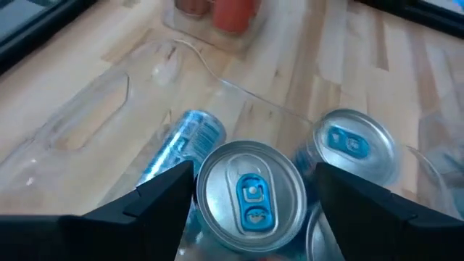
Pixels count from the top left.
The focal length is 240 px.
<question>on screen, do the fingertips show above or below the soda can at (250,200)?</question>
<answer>above</answer>
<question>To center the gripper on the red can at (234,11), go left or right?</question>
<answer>left</answer>
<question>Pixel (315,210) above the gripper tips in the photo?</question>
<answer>no</answer>
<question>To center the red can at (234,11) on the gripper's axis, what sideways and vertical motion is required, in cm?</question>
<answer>left 1.1, up 10.4</answer>
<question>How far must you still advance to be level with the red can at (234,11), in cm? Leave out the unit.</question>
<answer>27.4</answer>
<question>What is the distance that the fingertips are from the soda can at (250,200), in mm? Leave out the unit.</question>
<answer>13</answer>
